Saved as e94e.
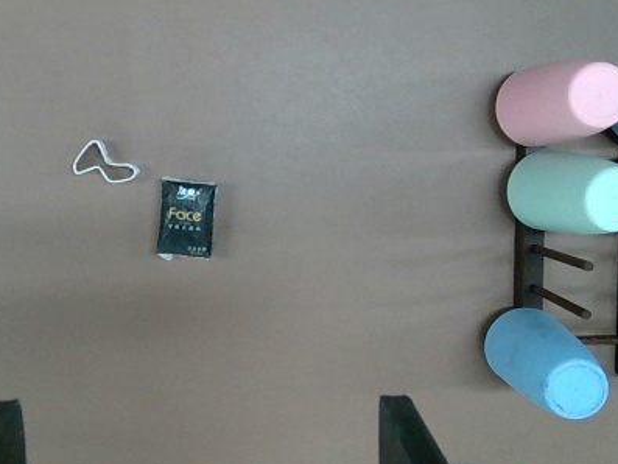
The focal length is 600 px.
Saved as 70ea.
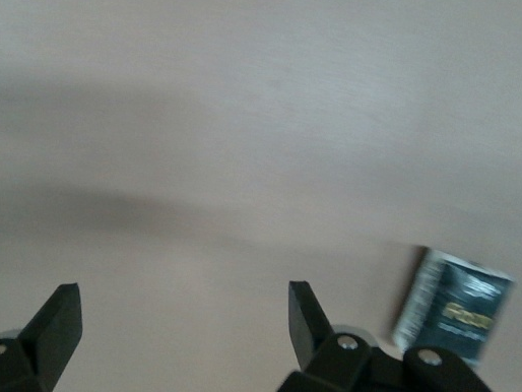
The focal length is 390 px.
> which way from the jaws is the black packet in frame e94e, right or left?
left
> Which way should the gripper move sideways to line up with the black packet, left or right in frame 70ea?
right
